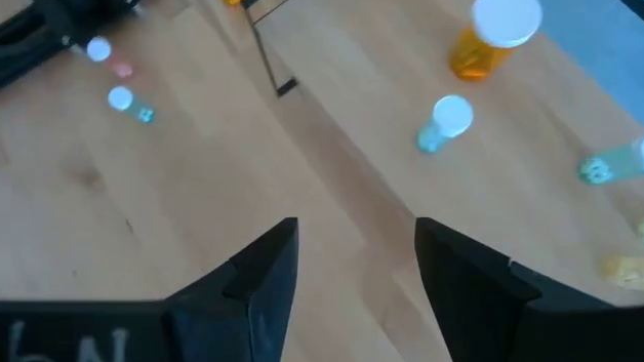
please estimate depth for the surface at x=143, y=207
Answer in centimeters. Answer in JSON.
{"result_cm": 43.1}
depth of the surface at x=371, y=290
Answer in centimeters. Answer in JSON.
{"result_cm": 39.9}
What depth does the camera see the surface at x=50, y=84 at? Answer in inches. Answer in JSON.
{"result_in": 18.5}
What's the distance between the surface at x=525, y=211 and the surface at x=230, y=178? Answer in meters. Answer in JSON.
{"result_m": 0.331}
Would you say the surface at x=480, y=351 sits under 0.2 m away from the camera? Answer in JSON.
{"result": true}
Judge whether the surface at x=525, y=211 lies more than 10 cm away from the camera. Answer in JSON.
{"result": true}
